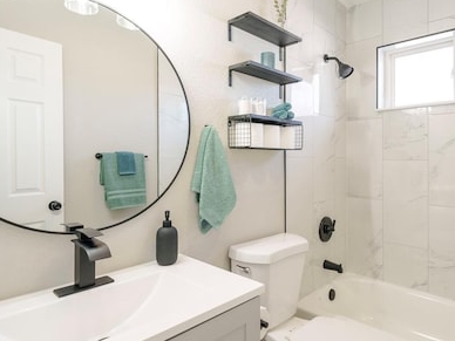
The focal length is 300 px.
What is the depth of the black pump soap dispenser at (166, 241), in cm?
115.7
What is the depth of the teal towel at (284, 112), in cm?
163.0
